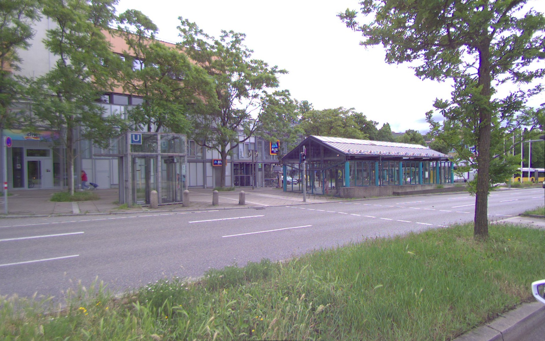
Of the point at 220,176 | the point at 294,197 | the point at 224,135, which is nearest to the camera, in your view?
the point at 294,197

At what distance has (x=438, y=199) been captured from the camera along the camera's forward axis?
17.3 m

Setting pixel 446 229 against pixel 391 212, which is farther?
pixel 391 212

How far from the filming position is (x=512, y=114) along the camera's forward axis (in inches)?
220

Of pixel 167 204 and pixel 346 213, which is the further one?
pixel 167 204

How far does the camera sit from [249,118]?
95.4ft

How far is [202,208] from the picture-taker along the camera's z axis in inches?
514

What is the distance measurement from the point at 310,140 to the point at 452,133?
58.8ft

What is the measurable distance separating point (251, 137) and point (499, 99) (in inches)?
1184

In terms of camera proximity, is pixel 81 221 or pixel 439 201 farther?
pixel 439 201

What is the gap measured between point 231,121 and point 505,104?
23.6 m

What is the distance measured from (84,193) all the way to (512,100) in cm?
1882

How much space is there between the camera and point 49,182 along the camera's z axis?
74.7 ft

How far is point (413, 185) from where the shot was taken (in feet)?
82.1

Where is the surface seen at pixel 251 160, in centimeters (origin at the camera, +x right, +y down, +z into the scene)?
(-239, -118, 2858)

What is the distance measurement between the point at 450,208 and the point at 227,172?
2393cm

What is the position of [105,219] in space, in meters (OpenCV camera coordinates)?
(-6.09, 1.61, 10.07)

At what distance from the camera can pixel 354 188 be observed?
65.2 ft

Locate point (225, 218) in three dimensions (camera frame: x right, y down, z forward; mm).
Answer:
(-1726, 1557, 9846)

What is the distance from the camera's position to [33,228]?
818 cm

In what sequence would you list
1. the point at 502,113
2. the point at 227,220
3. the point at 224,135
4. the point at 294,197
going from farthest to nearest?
1. the point at 224,135
2. the point at 294,197
3. the point at 227,220
4. the point at 502,113

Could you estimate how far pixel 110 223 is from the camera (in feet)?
30.2

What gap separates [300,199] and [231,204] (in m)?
4.78
